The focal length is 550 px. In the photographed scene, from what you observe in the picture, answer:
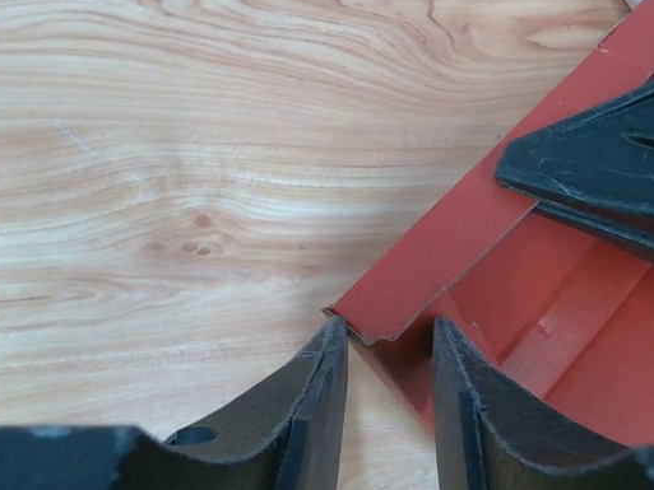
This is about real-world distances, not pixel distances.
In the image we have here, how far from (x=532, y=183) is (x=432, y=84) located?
94 millimetres

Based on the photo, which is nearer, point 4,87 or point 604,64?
point 604,64

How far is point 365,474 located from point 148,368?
0.085 metres

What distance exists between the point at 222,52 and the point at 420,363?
14.8cm

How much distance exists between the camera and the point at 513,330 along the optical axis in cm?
19.5

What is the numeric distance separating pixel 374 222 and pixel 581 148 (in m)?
0.087

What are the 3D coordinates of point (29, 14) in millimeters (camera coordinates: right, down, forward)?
(-111, -87, 225)

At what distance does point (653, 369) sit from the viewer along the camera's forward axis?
0.649ft

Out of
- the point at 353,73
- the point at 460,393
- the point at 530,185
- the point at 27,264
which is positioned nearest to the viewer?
the point at 460,393

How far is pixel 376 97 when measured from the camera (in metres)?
0.225

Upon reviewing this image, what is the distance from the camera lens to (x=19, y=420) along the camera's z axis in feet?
0.639

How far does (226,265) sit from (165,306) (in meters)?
0.026

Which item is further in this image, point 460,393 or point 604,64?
point 604,64

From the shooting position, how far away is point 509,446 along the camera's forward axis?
65mm

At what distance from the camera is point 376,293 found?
5.79 inches

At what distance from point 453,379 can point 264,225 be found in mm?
126

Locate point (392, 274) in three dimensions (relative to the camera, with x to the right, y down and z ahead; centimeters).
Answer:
(1.8, 0.8, 14.9)

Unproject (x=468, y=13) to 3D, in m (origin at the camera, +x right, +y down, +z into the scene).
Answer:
(0.062, -0.101, 0.236)

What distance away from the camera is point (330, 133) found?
0.221m

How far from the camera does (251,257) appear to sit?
0.688 ft

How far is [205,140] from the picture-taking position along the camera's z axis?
21.8 centimetres

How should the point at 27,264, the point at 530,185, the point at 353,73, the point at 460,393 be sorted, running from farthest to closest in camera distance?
1. the point at 353,73
2. the point at 27,264
3. the point at 530,185
4. the point at 460,393

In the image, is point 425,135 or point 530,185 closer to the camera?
point 530,185
